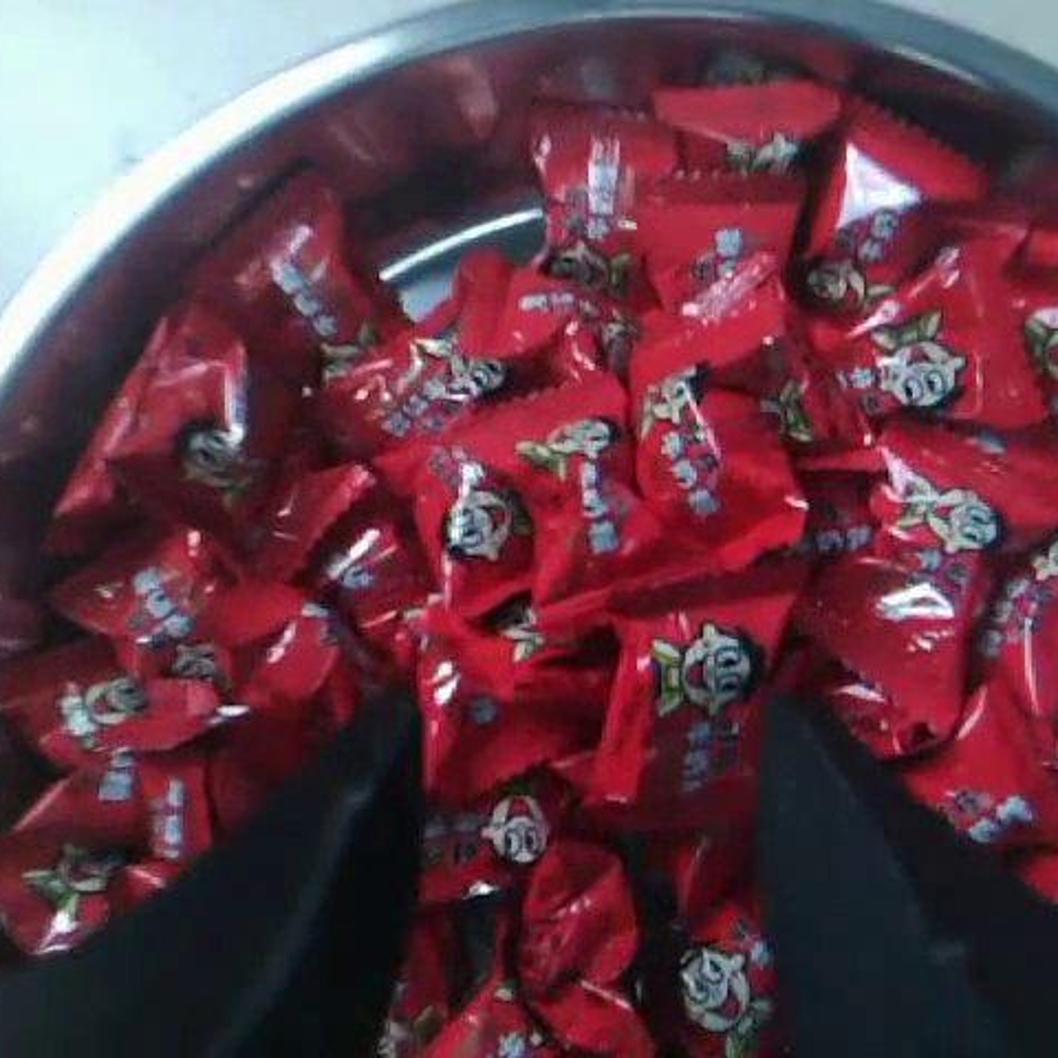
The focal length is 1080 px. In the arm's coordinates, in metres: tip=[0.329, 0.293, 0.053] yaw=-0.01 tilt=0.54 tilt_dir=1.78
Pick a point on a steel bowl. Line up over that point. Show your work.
Steel bowl: pixel (408, 115)
Going straight down, the gripper lands at: (620, 747)
Gap right in the picture ≈ -0.039 m
Gap up in the picture ≈ 0.105 m
Picture right, in the arm's axes = (cos(yaw), sin(yaw)) = (cos(-0.01), sin(-0.01)) = (1.000, -0.010)
Picture up, in the arm's axes = (-sin(yaw), cos(yaw)) = (0.010, 1.000)
Move = gap right × picture right + gap up × picture up = -0.039 × (1.000, -0.010) + 0.105 × (0.010, 1.000) = (-0.038, 0.105) m
Target = tip + move = (0.329, 0.293) + (-0.038, 0.105) = (0.291, 0.398) m
Length of the move = √((-0.038)² + 0.105²) = 0.112 m
Lined up already (within 0.02 m)? 0.112 ≥ 0.02, so no
